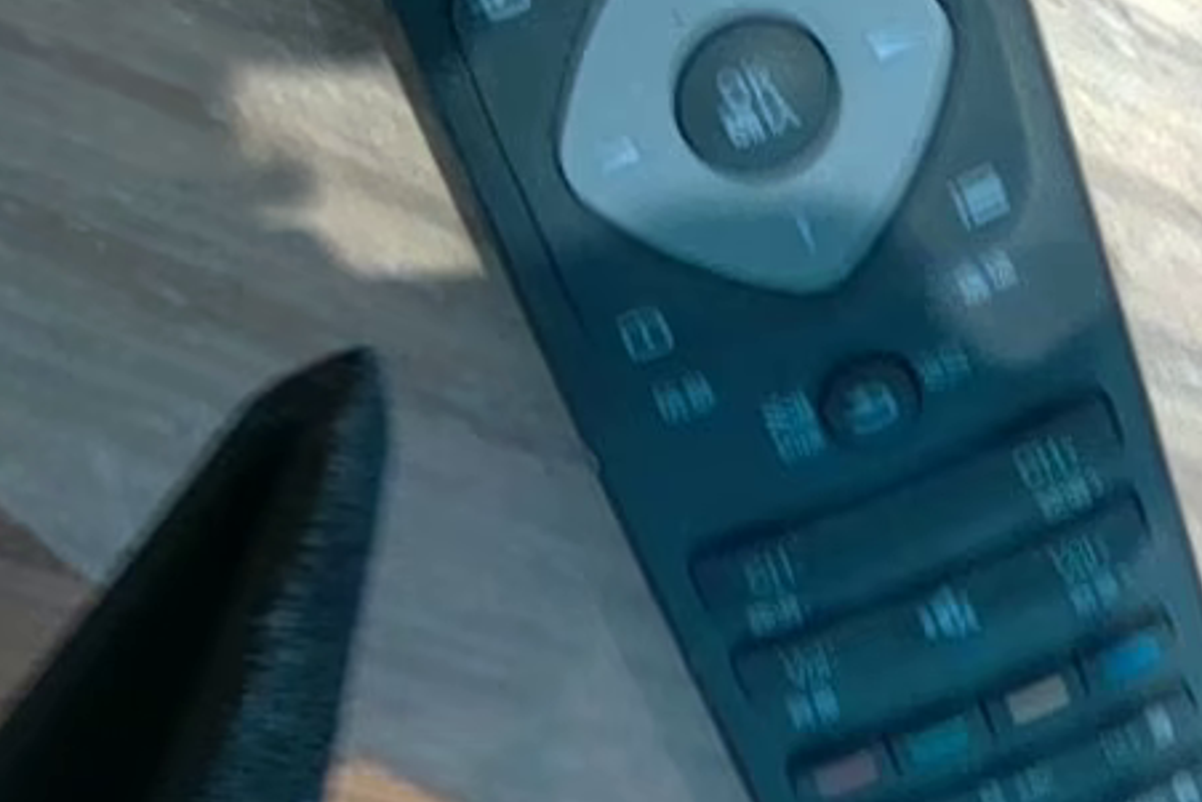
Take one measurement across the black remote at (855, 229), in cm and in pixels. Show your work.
True size ≈ 4.8 cm
Edge pixels: (547, 359), (1070, 140)
Size in pixels = √((1070 - 547)² + (359 - 140)²) = 567 px
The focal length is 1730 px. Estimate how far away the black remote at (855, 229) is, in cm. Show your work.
Distance from the camera = focal length · true size / size in pixels = 1730 · 4.8 / 567 = 14.6 cm
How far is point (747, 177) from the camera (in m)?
0.142
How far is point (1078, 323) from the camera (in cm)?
15.0
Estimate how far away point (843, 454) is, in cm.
15.2
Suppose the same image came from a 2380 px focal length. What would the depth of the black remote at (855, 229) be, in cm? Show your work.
Distance from the camera = focal length · true size / size in pixels = 2380 · 4.8 / 567 = 20.1 cm
